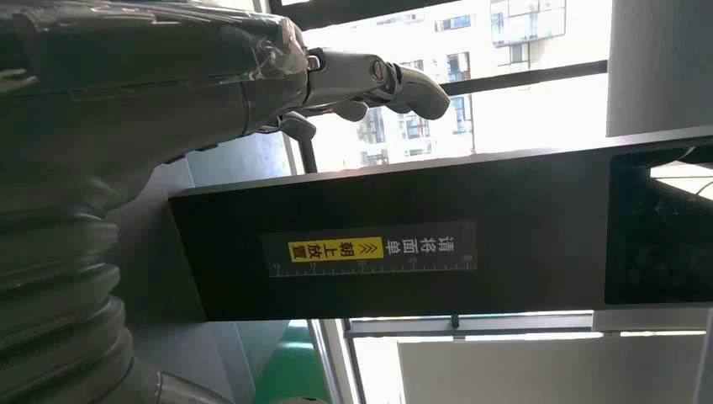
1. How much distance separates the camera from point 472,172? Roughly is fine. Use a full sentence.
Point 472,172 has a depth from the camera of 310 millimetres.
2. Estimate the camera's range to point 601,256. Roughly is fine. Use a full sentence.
Seen from the camera, point 601,256 lies at a depth of 309 millimetres.
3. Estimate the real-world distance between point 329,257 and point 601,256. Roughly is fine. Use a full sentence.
As the crow flies, point 329,257 to point 601,256 is 243 millimetres.
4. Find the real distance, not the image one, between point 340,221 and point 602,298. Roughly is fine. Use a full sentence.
Between point 340,221 and point 602,298, the distance is 245 millimetres.
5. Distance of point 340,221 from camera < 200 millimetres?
No.
